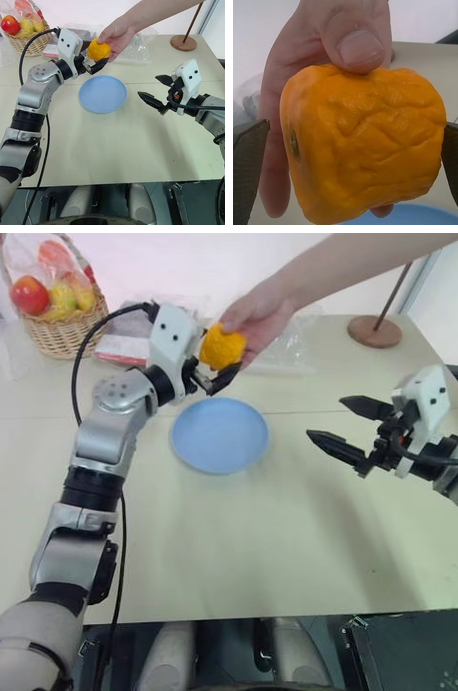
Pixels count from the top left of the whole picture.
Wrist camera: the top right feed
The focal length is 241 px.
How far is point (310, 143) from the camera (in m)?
0.078
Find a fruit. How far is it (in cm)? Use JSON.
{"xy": [362, 148], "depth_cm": 7.5}
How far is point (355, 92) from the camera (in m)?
0.082
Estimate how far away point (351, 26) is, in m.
0.093
